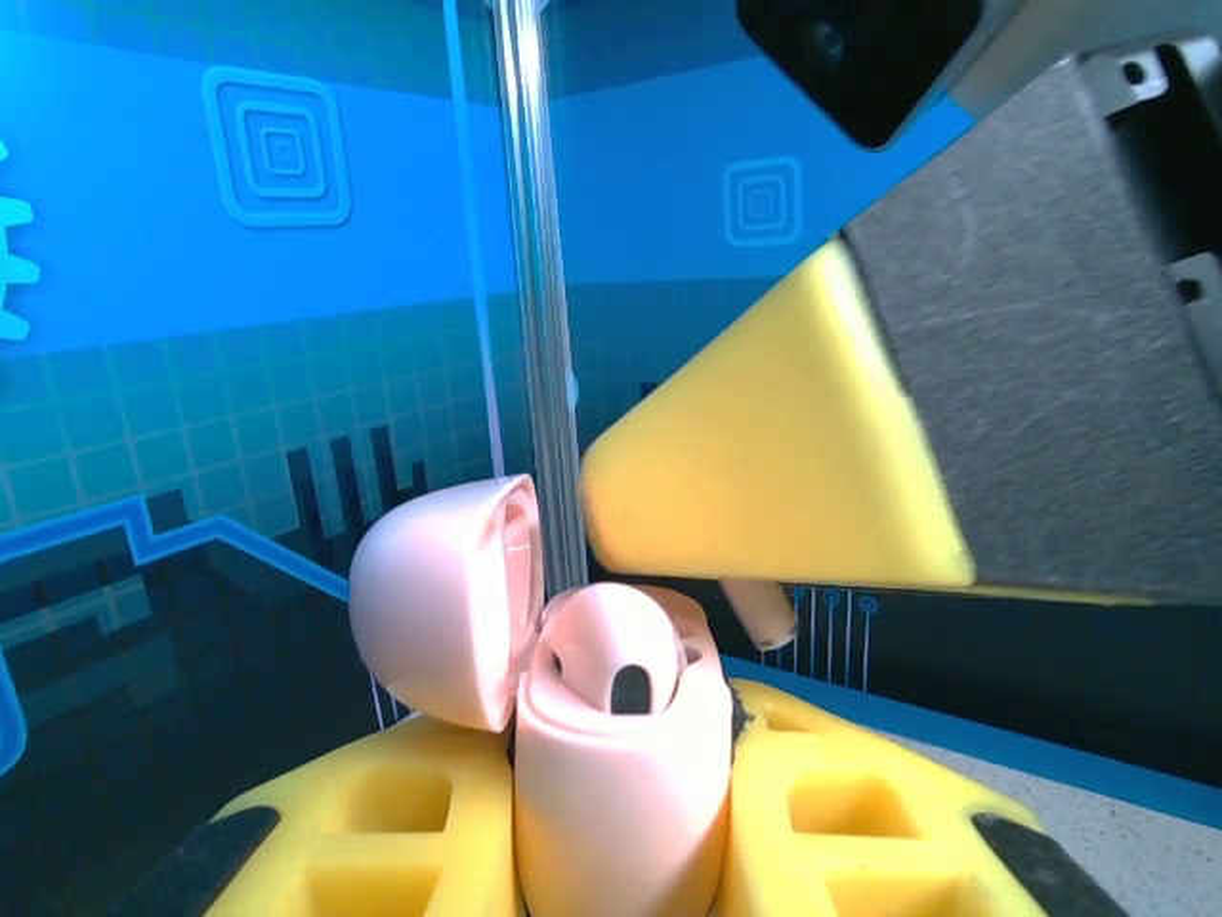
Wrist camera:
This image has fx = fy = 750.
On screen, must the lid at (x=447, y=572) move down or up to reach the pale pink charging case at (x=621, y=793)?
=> down
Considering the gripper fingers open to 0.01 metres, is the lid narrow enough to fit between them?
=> nope
